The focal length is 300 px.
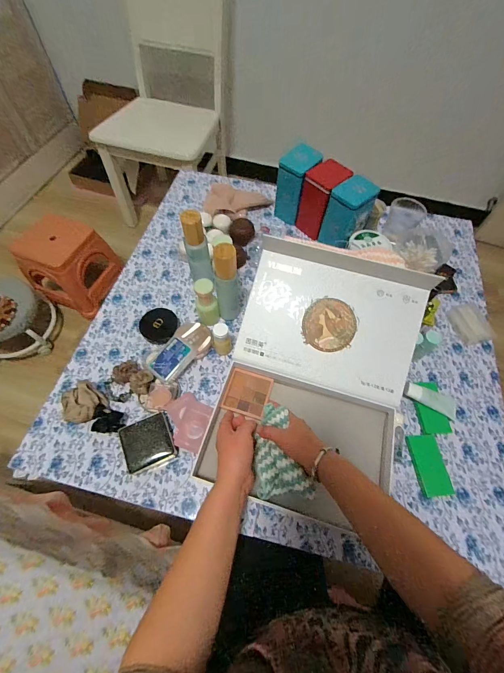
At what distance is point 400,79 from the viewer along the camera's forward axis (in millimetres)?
1235

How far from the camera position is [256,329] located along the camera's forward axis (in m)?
0.51

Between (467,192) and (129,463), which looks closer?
(129,463)

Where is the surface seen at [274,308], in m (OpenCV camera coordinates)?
(0.039, -0.048, 0.513)

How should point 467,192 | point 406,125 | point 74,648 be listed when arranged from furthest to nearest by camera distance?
point 467,192, point 406,125, point 74,648

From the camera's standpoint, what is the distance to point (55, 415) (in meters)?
0.50

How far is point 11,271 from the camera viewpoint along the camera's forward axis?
1.52 meters

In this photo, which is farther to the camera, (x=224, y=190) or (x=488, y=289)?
(x=488, y=289)

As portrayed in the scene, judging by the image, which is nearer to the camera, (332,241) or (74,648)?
(74,648)

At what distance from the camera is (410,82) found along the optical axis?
1.23 metres

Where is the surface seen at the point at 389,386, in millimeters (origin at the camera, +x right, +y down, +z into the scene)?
(226, 82, 488)

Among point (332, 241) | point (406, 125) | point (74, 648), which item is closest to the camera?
point (74, 648)

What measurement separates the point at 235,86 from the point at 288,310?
1.36m

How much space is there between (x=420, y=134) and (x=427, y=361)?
133.7 cm

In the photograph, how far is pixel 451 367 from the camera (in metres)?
0.57

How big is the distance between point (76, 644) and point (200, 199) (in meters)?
0.87

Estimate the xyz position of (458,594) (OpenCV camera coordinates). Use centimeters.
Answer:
(17.9, 22.3, 25.7)

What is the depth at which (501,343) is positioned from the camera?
136.2cm

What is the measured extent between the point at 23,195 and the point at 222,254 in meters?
1.64

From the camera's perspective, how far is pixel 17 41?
134.4cm

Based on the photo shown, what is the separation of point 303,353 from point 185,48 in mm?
1379

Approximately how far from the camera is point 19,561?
452 mm

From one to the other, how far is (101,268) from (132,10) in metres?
0.99
